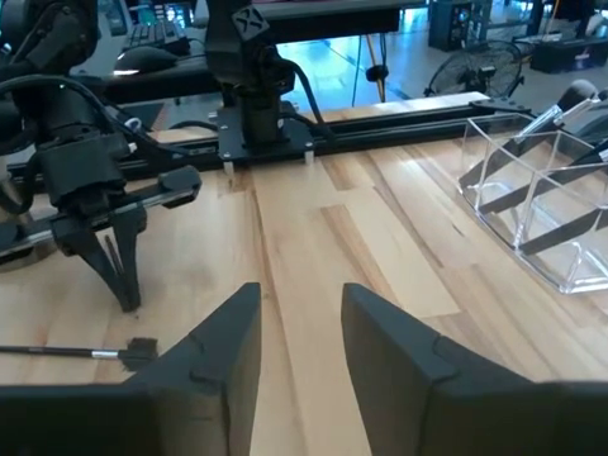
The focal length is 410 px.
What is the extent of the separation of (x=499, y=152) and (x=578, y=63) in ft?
13.48

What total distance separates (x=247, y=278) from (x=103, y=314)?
0.12 m

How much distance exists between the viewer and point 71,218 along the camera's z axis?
0.30 m

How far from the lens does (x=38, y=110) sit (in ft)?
1.02

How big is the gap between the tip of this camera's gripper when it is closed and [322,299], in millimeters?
229

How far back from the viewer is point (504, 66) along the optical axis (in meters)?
2.63

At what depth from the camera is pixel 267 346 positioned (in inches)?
11.64

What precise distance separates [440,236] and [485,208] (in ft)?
0.21

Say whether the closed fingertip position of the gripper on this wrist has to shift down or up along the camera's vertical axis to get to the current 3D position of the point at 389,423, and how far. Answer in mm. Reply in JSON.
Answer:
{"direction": "down", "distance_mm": 17}

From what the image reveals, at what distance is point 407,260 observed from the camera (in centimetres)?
37.3

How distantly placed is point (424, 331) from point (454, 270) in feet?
0.98

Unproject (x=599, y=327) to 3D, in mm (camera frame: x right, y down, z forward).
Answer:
(206, 70, 306)

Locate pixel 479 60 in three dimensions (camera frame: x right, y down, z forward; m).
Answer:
(1.079, -1.039, 2.651)

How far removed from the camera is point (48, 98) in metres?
0.31

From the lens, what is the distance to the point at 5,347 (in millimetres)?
293

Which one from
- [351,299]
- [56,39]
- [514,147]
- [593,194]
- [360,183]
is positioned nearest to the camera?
[351,299]

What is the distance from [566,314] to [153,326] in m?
0.31

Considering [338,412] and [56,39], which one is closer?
[338,412]

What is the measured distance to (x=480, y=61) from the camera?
2643mm

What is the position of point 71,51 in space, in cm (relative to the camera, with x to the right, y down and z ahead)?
(-18.3, -13.9, 30.7)

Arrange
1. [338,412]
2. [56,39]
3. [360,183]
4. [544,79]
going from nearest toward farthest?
[338,412] → [56,39] → [360,183] → [544,79]

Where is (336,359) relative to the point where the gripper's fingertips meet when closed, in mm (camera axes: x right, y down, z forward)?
(21, 72, 177)

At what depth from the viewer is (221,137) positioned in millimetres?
569

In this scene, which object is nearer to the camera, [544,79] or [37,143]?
[37,143]

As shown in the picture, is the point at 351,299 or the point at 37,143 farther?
the point at 37,143

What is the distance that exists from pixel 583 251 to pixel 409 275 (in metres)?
0.15

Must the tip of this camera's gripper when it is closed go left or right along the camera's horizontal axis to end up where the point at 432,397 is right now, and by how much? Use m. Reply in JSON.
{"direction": "right", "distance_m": 0.019}
